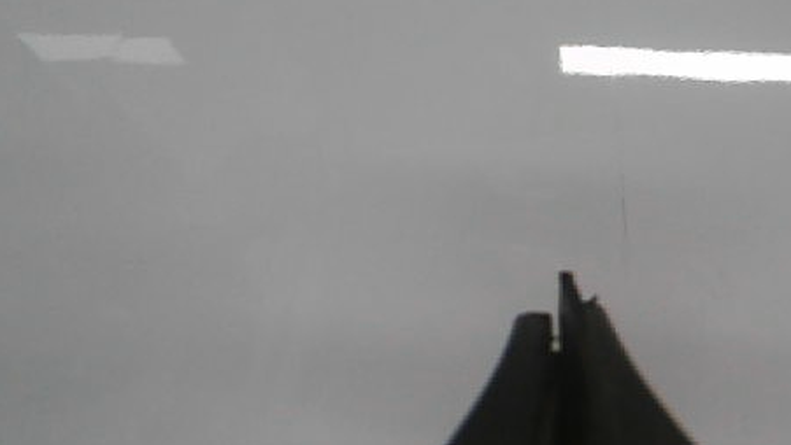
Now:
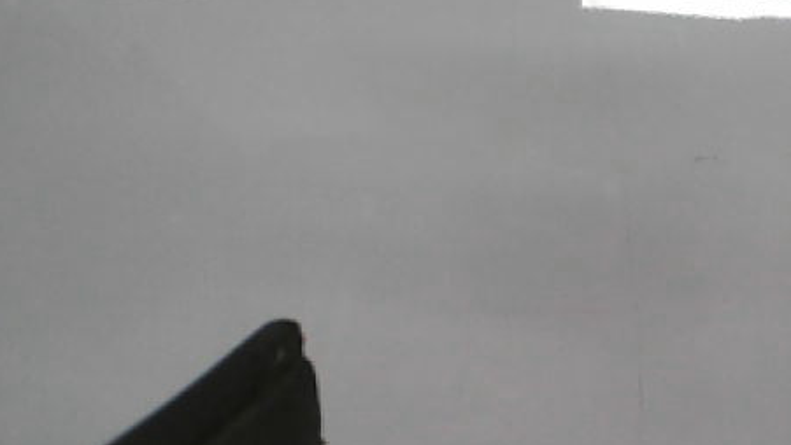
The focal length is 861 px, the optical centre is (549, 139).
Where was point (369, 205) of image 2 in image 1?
[322, 23]
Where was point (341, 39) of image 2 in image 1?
out of view
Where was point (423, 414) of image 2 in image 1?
[382, 256]
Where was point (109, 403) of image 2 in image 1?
[29, 262]
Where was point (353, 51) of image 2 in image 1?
out of view
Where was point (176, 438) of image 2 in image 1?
on the gripper
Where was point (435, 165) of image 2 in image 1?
out of view
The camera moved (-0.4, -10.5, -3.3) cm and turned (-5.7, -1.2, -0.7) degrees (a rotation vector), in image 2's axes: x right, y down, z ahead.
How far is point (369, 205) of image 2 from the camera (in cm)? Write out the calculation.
Match in image 1: (322, 23)
Lens distortion: small
With the camera's turn undone = (322, 23) rotated by (5.7, 1.2, 0.7) degrees = (339, -68)
Parallax in y = -68 - 205 = -273 px
Pixels from centre = -68 - 139 = -207 px
Depth = (focal length × move down - pixels from centre × move ahead) / parallax = (861 × (-10.5) - (-207) × (-3.3)) / (-273) = (-9040.5 - 683.1) / (-273) = -9723.6 / (-273) = 35.6 cm
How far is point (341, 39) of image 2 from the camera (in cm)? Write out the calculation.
Match in image 1: out of view, so can't triangulate
Depth ≈ 35.1 cm
